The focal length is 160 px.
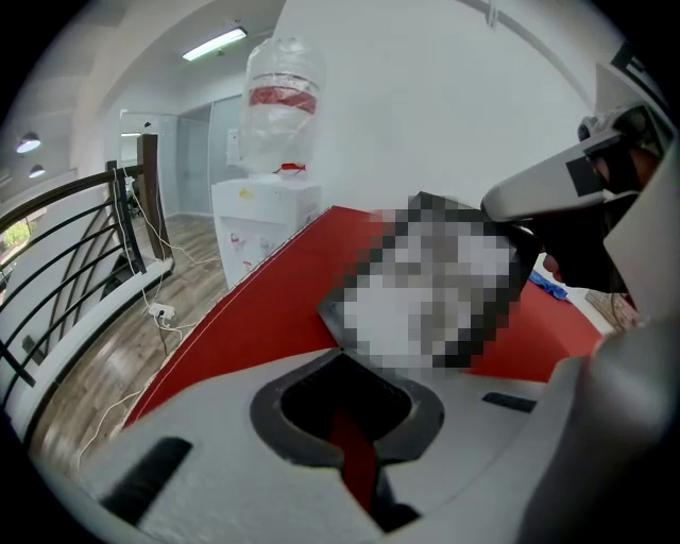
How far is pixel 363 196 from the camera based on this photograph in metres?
0.651

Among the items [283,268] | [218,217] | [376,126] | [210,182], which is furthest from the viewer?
[210,182]

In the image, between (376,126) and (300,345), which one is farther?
(376,126)

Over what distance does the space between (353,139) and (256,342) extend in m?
0.739

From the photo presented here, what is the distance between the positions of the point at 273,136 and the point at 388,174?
459 millimetres

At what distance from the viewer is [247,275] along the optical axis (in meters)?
0.179

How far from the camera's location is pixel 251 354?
0.102 metres

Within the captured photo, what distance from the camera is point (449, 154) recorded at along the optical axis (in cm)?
51.0

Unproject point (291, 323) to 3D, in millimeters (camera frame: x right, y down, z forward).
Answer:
(-44, 46, 135)

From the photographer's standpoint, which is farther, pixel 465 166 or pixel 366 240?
pixel 465 166

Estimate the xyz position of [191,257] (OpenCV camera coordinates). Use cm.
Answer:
(-174.9, -16.2, 147.9)

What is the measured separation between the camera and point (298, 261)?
0.748 ft

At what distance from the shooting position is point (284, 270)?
203mm

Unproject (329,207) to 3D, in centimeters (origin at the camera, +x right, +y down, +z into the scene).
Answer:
(-4.6, -27.0, 64.9)

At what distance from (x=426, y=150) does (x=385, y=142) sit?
0.577ft

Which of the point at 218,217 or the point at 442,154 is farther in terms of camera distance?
the point at 442,154

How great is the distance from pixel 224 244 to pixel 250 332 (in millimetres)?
503

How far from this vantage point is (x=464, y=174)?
0.536 metres

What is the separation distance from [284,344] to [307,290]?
7.3 centimetres

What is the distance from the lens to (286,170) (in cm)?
41.9

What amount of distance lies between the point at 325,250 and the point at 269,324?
0.174 meters

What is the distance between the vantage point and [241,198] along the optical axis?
1.276 feet

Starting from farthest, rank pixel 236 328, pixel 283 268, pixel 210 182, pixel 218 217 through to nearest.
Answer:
1. pixel 210 182
2. pixel 218 217
3. pixel 283 268
4. pixel 236 328
